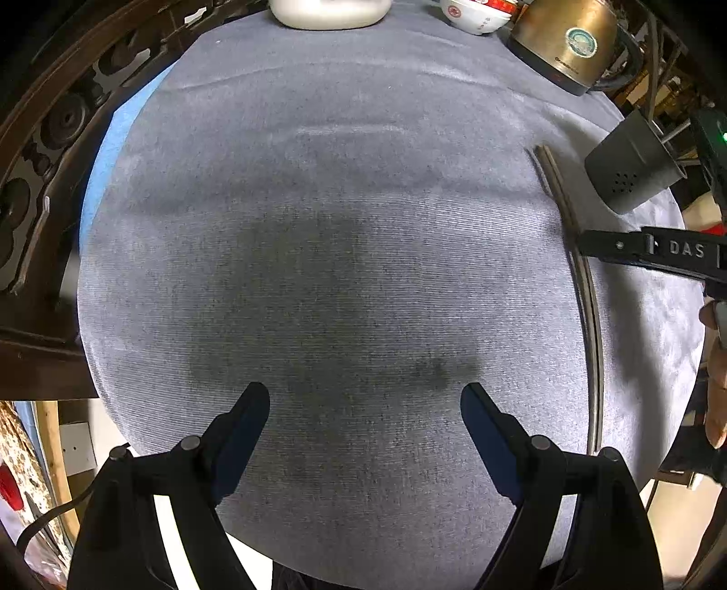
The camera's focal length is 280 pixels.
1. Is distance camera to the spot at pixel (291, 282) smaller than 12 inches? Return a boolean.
True
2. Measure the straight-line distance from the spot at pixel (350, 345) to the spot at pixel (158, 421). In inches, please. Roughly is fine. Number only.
5
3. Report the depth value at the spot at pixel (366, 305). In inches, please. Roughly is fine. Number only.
5
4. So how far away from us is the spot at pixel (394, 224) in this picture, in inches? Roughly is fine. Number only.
6
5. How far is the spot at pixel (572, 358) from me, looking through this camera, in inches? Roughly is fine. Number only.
6
